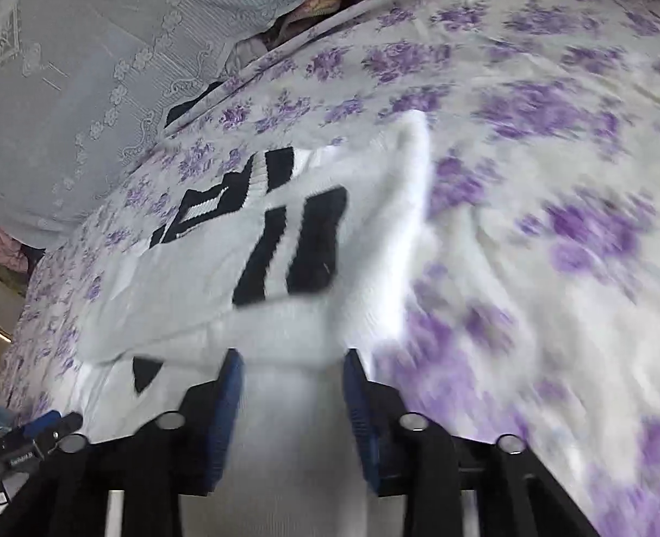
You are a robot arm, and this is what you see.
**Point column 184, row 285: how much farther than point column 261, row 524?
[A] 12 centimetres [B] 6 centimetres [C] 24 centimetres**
A

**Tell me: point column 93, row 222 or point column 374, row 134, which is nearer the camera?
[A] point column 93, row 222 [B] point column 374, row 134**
B

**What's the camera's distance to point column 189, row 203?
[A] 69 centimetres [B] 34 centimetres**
B

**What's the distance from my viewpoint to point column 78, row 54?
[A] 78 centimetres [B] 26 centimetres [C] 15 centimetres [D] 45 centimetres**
D

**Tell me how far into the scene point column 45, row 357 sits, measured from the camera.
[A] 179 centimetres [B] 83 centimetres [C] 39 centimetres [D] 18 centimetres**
C

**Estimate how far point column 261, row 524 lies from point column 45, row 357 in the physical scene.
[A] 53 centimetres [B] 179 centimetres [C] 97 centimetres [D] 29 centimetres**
A

